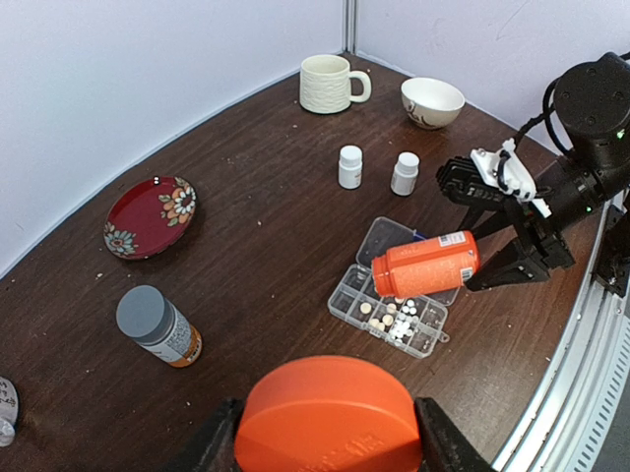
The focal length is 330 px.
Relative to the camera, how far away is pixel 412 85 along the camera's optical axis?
1.810 ft

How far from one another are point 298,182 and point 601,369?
0.512 metres

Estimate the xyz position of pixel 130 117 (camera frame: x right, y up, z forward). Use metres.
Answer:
(-0.350, 0.233, 0.498)

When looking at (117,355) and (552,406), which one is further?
(117,355)

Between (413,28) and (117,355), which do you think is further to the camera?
(413,28)

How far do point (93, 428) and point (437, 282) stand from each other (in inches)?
16.68

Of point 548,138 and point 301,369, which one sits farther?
point 548,138

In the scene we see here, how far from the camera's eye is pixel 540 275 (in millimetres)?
249

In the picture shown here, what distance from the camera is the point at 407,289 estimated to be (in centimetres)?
30.5

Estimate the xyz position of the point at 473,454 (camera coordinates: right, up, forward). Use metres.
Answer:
(0.035, -0.048, 0.061)

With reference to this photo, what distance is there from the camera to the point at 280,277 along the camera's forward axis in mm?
403

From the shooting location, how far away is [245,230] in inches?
17.49

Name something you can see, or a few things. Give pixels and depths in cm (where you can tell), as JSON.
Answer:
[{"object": "uncapped orange bottle", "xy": [426, 264], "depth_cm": 29.5}, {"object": "round orange cap", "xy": [330, 413], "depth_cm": 7.0}, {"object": "flowered red plate", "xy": [151, 215], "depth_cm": 45.4}, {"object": "cream mug", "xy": [326, 83], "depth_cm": 53.8}, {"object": "grey-capped bottle", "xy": [157, 324], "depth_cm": 25.6}, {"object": "clear organizer box", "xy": [434, 340]}]

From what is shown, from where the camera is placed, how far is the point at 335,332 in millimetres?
362

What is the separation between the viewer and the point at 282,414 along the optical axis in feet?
0.234

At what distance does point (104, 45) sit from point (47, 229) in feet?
1.119

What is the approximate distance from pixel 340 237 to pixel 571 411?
0.376 metres

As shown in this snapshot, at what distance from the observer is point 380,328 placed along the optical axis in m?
0.357
